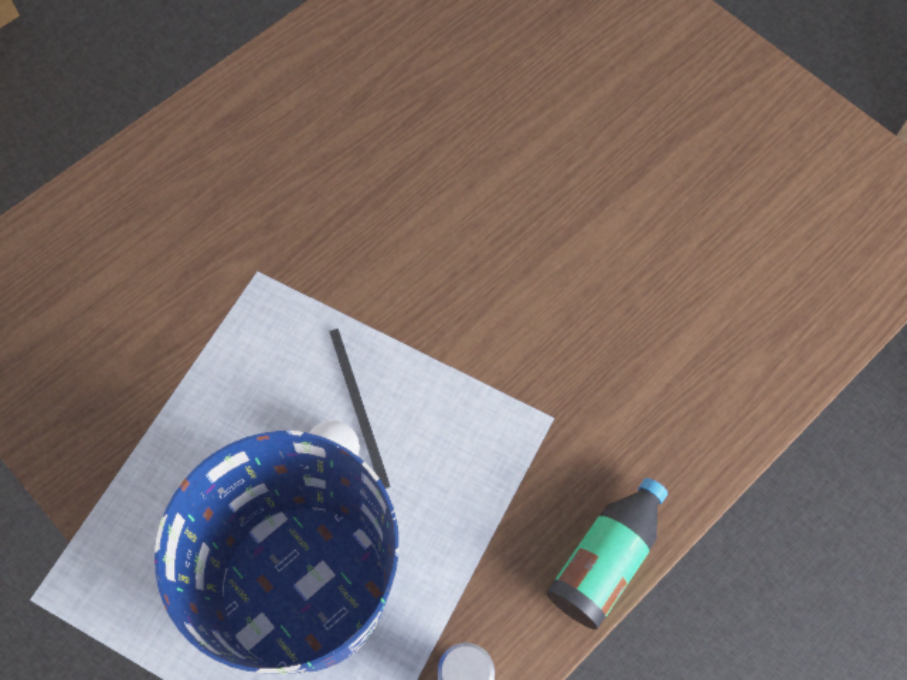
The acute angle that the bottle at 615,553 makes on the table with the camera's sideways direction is 54°.
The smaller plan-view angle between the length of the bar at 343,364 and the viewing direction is 20°.
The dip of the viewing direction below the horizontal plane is 66°.
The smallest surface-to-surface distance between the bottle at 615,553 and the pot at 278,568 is 6.5 inches.
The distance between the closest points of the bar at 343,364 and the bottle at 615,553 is 8.3 inches.
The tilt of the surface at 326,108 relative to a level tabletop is 0°.
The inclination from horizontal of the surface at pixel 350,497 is 83°.
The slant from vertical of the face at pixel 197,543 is 7°.
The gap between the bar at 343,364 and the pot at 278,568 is 1.8 inches.
